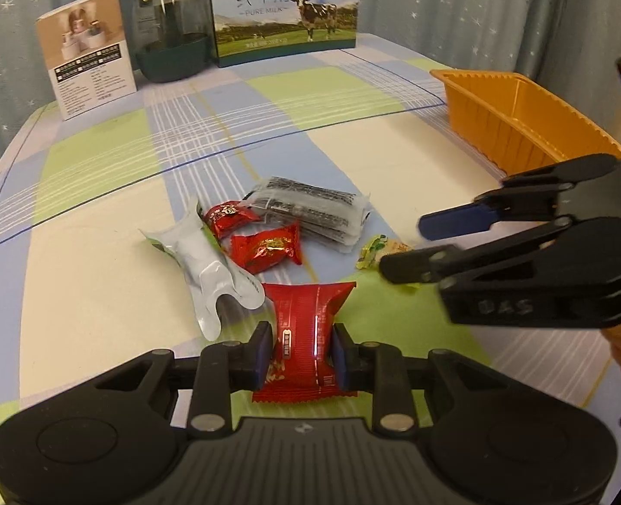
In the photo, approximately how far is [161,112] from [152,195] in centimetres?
17.4

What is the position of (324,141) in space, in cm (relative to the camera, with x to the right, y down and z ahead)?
(1.5, -11.1, 31.2)

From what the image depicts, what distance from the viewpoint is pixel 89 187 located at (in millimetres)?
266

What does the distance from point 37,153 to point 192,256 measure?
36.3 cm

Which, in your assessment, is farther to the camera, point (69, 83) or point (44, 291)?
point (69, 83)

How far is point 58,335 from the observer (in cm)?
16.9

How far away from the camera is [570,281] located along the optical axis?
0.08 meters

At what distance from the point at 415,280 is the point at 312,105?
0.901 ft

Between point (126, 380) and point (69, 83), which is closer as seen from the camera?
point (126, 380)

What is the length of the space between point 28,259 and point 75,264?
65 mm

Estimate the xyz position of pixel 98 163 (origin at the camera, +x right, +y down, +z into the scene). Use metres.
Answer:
(-0.231, -0.097, 0.290)

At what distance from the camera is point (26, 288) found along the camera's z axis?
0.19 meters

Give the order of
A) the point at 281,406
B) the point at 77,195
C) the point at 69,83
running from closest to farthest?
the point at 281,406
the point at 77,195
the point at 69,83

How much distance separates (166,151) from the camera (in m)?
0.30

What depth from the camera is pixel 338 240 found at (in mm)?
215

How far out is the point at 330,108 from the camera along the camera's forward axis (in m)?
0.36

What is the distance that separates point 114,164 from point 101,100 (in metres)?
0.22

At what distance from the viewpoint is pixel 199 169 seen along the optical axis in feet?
0.92

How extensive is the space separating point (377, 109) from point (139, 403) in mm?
386

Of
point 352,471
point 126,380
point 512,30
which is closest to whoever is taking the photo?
point 352,471

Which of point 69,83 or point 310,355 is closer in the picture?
point 310,355

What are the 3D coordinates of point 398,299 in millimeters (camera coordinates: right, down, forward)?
(56, 30, 199)

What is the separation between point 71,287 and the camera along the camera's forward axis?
19.4cm
